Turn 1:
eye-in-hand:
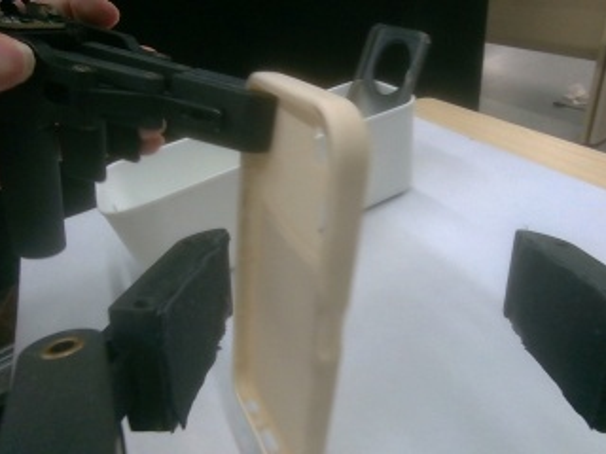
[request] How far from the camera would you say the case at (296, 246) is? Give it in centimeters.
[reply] 16.0 centimetres
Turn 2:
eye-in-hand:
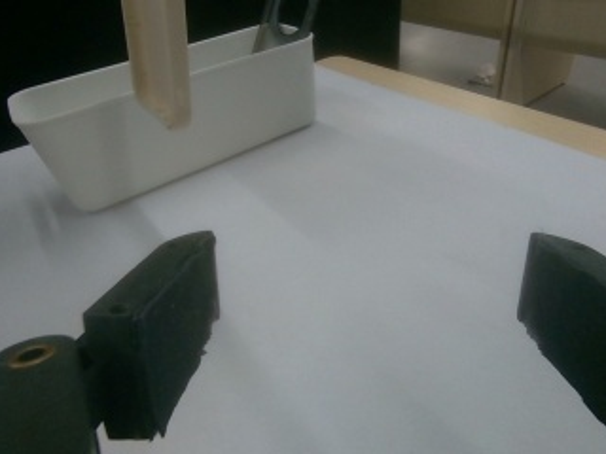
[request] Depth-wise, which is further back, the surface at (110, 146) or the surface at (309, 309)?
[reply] The surface at (110, 146)
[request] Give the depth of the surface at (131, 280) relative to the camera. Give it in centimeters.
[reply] 7.7 centimetres
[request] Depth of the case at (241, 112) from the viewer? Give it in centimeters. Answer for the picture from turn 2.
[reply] 41.0 centimetres
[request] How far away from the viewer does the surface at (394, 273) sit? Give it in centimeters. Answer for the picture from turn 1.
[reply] 32.5 centimetres
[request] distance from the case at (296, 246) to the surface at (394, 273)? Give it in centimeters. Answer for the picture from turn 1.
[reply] 18.4 centimetres
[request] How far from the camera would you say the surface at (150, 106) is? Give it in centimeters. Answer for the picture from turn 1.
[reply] 15.4 centimetres
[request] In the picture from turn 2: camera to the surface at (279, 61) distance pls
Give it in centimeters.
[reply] 40.6 centimetres
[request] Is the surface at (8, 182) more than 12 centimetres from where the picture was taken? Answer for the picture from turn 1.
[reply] Yes
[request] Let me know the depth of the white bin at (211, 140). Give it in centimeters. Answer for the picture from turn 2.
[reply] 40.8 centimetres
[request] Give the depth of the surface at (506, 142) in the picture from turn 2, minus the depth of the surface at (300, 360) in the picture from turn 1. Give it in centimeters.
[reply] 22.1 centimetres
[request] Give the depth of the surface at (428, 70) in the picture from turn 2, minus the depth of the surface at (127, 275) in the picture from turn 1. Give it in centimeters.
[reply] 191.3 centimetres
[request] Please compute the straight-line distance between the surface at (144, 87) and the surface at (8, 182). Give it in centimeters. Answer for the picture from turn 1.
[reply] 9.8 centimetres
